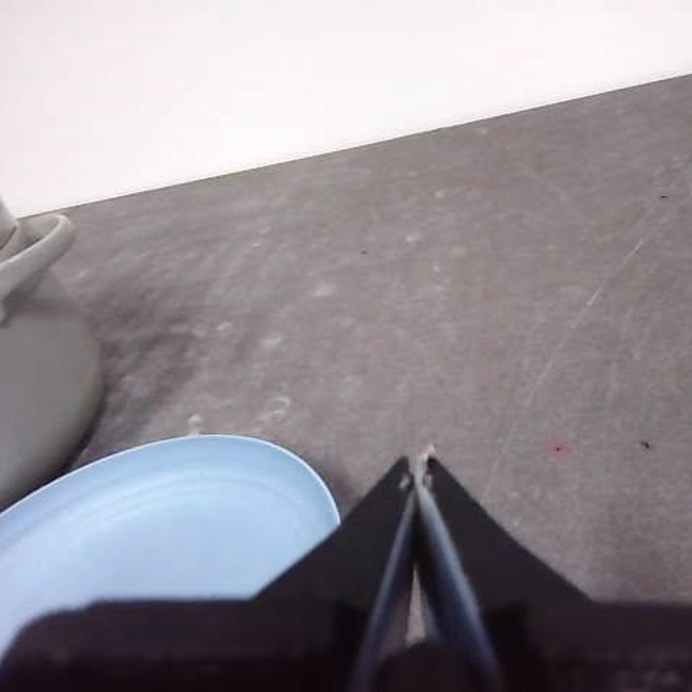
**Relative to my gripper, is the plate at (x=130, y=558) on the left or the right?**
left

**Relative to my gripper, is the steamer at (x=6, y=371) on the left or the right?**
left

**Relative to the claw's center line in the wrist camera, how far up or down is the plate at (x=130, y=558), in millimeters?**
down: 122

**Along the approach axis only, how far from the fingertips to the plate at (x=130, y=558), in millimeters? Digits only.**
124

**How much more forward travel do the fingers need to be level with the steamer at (x=6, y=371), in millimeters? Digits only.**
173

